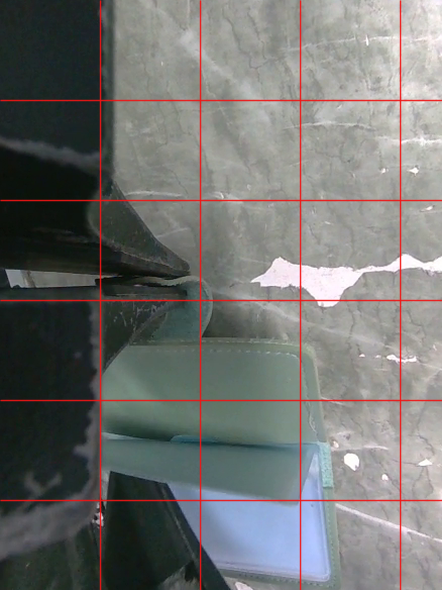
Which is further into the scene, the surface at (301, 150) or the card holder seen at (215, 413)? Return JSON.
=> {"value": "card holder seen at (215, 413)"}
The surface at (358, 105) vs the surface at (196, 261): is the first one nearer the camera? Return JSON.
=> {"value": true}
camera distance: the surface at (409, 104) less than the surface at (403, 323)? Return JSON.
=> {"value": true}
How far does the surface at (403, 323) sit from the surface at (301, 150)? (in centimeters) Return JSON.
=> {"value_cm": 7.2}
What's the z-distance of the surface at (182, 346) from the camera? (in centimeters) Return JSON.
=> {"value_cm": 15.5}
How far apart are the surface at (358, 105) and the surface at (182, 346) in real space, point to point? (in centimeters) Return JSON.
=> {"value_cm": 10.4}
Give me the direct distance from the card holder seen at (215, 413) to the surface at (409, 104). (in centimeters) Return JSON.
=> {"value_cm": 13.1}
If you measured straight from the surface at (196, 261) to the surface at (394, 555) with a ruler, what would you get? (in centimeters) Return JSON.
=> {"value_cm": 16.1}
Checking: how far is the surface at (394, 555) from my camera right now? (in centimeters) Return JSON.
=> {"value_cm": 17.7}
